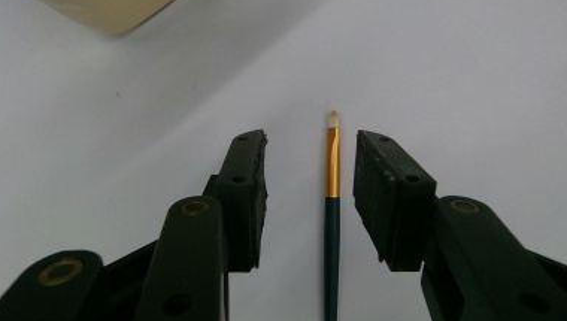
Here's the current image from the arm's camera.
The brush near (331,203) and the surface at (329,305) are 0.054 metres apart.
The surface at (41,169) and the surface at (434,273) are 0.187 metres apart.
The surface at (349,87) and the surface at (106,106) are 0.126 metres apart.
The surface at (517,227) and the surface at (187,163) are 0.179 metres apart.
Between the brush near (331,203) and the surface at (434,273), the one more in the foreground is the surface at (434,273).
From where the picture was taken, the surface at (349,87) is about 0.168 metres away.
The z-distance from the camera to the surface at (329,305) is 0.169 metres.
